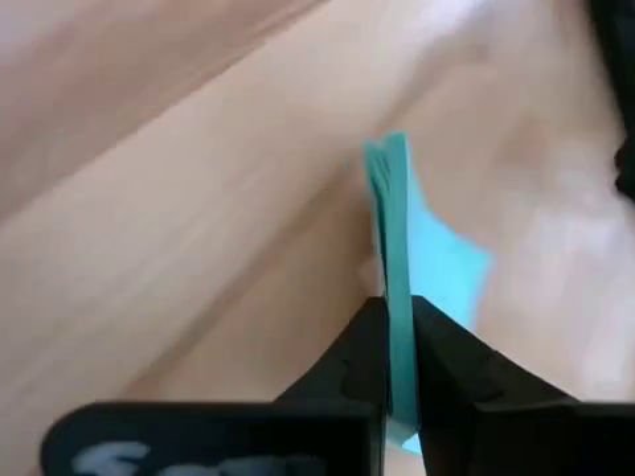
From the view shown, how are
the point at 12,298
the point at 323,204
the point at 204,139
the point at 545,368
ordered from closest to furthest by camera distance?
the point at 12,298
the point at 204,139
the point at 323,204
the point at 545,368

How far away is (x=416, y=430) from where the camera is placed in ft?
0.275

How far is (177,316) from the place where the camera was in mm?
101

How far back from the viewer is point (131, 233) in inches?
3.79

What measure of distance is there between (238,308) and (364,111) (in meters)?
0.077

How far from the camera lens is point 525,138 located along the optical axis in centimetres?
21.3

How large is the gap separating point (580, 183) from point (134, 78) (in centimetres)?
25.7

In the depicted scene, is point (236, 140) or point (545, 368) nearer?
point (236, 140)

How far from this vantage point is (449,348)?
74 mm

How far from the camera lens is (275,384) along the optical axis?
115 mm

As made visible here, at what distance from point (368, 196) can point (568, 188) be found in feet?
0.547

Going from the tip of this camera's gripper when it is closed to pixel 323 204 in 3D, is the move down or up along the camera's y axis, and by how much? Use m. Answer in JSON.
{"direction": "up", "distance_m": 0.029}

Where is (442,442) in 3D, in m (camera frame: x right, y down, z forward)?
(0.021, 0.034, 0.070)

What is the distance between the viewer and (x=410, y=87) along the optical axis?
158mm

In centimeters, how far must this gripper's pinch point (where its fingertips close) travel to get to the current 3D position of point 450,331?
2.7

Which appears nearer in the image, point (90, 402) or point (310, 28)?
point (90, 402)

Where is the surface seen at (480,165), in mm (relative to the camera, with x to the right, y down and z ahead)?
(72, -32, 184)

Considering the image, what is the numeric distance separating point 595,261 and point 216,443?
0.966ft

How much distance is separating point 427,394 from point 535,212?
0.171 metres

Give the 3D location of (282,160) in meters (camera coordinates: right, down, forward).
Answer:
(-0.010, -0.022, 0.121)

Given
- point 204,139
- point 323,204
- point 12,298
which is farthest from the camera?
point 323,204

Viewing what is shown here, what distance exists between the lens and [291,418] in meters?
0.035

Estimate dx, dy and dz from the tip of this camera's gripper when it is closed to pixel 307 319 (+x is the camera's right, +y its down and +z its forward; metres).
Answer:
(-0.022, 0.004, 0.015)

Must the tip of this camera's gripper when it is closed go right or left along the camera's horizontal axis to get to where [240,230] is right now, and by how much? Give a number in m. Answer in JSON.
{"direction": "left", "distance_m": 0.039}

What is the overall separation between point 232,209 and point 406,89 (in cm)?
8.5

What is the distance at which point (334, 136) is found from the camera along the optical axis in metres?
0.133

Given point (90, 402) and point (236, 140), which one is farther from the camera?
point (236, 140)
